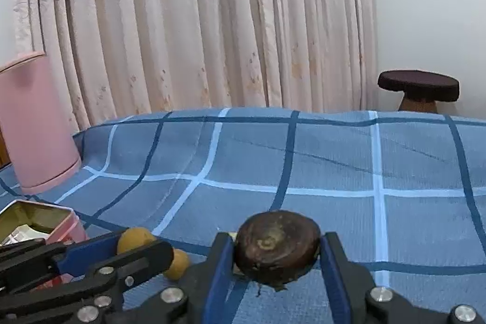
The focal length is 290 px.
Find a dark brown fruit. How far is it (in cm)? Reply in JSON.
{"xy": [276, 248], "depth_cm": 11.3}
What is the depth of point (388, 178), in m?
0.298
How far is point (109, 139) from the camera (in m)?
0.435
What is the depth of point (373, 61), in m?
2.247
